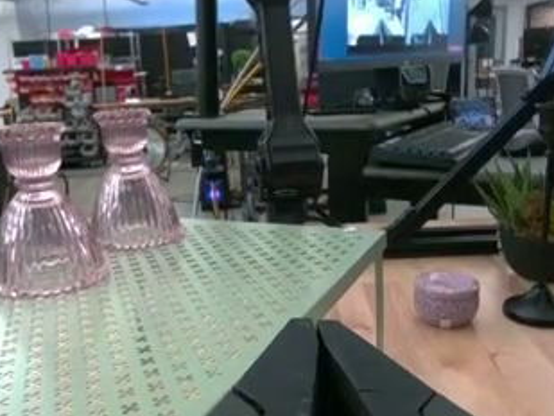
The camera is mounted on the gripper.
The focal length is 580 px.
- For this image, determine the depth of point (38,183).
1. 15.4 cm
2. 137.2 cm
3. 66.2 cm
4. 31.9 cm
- 4
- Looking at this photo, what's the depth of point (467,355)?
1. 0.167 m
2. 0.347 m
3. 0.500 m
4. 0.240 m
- 3
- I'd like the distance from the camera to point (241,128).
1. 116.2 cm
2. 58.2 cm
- 1
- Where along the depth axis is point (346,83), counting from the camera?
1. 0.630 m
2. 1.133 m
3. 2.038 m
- 2
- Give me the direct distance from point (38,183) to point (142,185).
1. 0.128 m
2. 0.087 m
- 2
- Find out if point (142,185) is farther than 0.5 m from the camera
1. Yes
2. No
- 2
